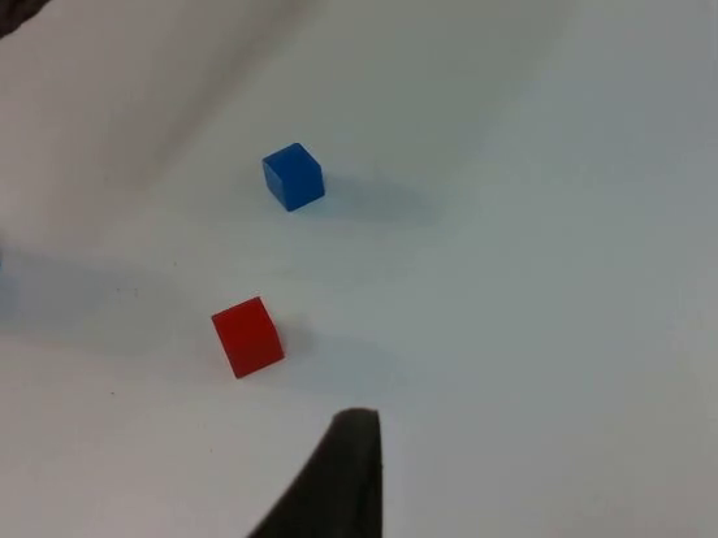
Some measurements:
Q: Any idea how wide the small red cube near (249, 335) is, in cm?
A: 3.1 centimetres, roughly.
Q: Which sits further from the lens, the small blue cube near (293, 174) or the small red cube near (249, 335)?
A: I think the small blue cube.
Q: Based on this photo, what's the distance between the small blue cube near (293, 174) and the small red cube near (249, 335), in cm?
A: My estimate is 12.5 centimetres.
